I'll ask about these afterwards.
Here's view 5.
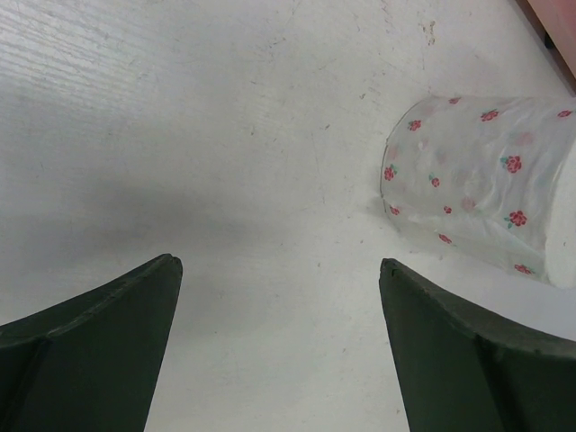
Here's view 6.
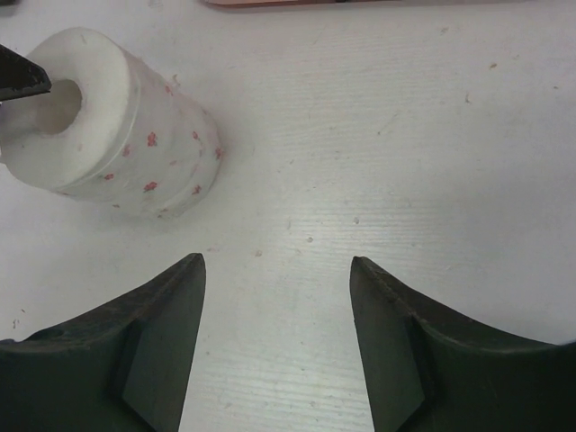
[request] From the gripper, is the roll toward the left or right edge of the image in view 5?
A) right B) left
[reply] A) right
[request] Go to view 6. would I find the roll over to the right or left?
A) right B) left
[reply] B) left
